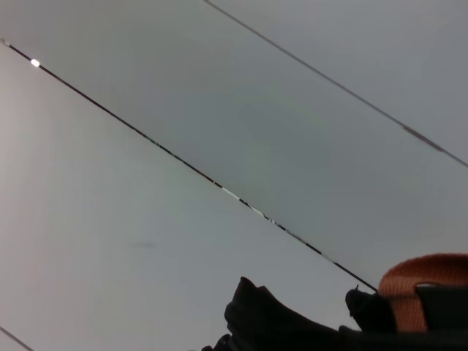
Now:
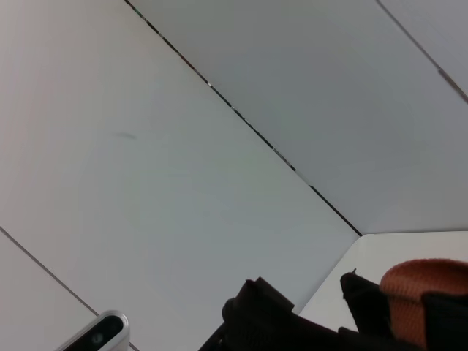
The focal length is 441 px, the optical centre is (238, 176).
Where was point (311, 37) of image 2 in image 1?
[292, 118]
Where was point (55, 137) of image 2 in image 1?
[81, 253]
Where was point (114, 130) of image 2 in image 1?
[134, 236]
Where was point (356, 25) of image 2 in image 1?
[326, 101]
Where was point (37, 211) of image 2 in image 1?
[71, 328]
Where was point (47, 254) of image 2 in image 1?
out of view
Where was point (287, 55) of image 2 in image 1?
[276, 137]
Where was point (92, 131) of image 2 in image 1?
[114, 242]
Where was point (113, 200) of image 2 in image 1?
[141, 304]
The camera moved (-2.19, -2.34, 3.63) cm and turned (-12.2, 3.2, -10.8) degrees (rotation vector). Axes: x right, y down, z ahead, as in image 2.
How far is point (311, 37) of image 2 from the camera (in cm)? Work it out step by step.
In image 1: (292, 118)
Lens distortion: small
Without the rotation = (292, 118) rotated by (12.2, -3.2, 10.8) degrees = (289, 29)
Parallax in x = 289 - 311 = -22 px
Pixels from centre = 289 - 238 = 51 px
Depth = (focal length * move right - pixels from centre * move ahead) / parallax = (441 * (-2.19) - 51 * 3.63) / (-22) = (-965.79 - 185.13) / (-22) = -1150.92 / (-22) = 52.3 cm
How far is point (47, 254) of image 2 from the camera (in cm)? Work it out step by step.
In image 1: out of view, so can't triangulate
Estimated depth: about 68.4 cm
